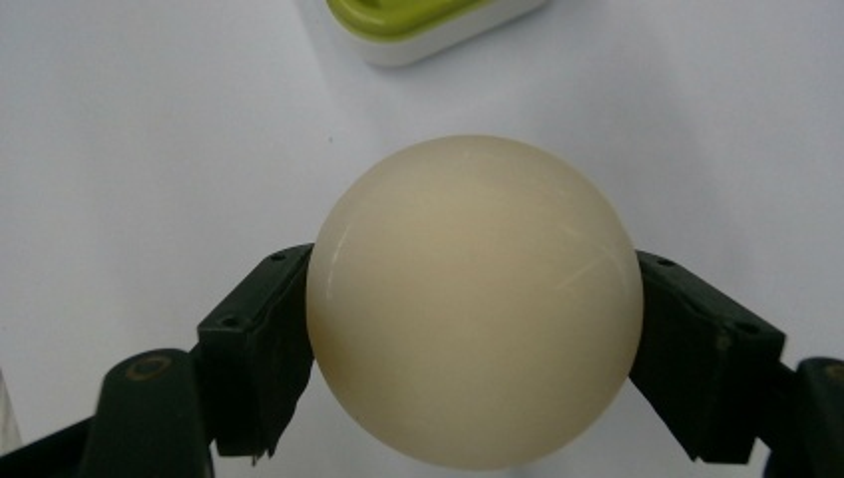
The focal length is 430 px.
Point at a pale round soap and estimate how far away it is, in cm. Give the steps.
Position in the image: (476, 279)
Edges: (307, 302), (641, 302)
Apparent span = 641 - 307 = 334 px
Real span ~ 6.2 cm
Depth = focal length * real span / apparent span = 430 * 6.2 / 334 = 8.0 cm
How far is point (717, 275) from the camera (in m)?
0.169
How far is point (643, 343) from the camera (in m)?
0.085
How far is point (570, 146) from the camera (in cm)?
17.4
